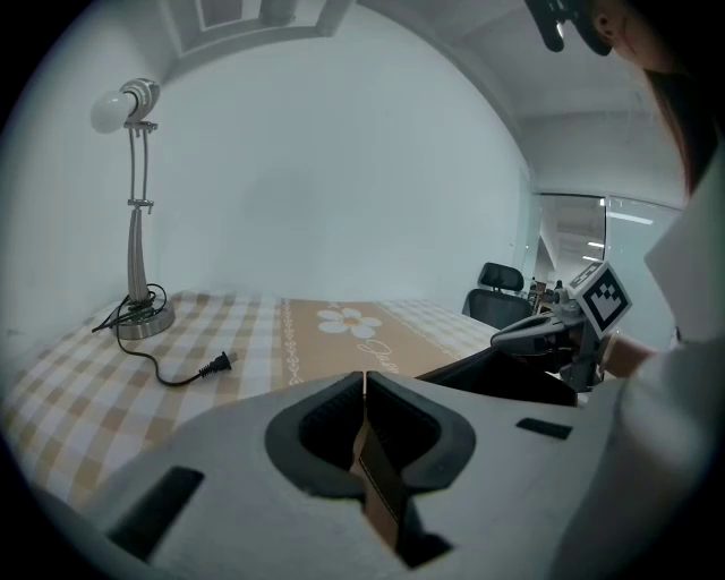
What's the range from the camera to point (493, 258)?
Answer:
110.0 centimeters.
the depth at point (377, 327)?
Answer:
43.1 centimeters.
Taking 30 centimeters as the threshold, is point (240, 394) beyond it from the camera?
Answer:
Nope.
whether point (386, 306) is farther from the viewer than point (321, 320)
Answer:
Yep.
